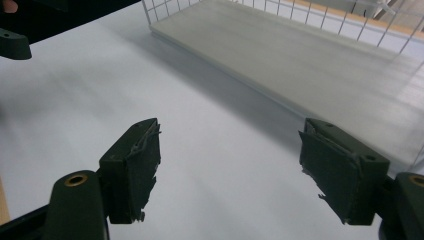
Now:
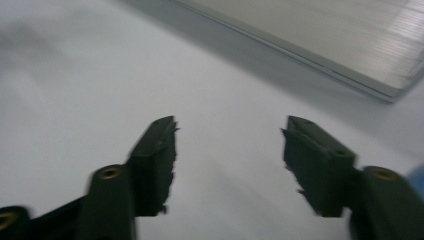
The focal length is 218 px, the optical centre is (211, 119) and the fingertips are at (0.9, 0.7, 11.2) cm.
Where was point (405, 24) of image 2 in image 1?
[415, 93]
